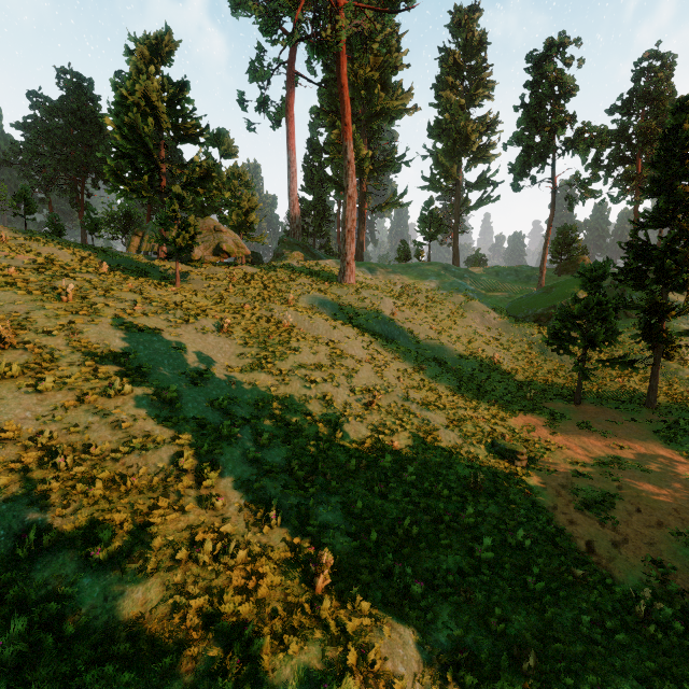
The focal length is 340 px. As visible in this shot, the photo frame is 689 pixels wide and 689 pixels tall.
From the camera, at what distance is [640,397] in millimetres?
21344

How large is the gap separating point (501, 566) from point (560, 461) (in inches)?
351

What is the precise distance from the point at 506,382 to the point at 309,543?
19.3 m

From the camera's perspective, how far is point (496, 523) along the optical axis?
10930mm

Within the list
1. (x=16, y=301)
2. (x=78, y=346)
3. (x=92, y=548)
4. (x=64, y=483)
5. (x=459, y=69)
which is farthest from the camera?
(x=459, y=69)

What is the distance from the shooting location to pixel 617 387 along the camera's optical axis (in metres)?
22.6

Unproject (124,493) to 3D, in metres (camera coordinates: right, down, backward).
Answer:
(-4.89, 3.31, -7.65)

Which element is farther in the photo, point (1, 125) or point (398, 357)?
point (1, 125)

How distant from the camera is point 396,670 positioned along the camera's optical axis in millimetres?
5805

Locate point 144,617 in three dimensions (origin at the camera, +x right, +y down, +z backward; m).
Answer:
(-3.32, 4.53, -5.72)

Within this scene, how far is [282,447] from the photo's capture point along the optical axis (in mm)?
11898

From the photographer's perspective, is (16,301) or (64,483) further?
(16,301)

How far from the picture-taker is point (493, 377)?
78.3 ft

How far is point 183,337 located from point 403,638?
13262mm

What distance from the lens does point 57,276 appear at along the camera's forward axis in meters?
16.1

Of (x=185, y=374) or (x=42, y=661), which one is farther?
(x=185, y=374)

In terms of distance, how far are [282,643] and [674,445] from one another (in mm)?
20435

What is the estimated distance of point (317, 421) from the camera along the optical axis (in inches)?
559

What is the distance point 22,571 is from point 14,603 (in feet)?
1.78

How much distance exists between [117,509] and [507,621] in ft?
29.1

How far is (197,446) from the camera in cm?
959

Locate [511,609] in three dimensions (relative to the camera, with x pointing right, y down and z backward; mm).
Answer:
(3914, 6205, -8055)

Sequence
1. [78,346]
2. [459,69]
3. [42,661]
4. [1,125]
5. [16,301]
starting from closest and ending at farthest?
[42,661] < [78,346] < [16,301] < [459,69] < [1,125]
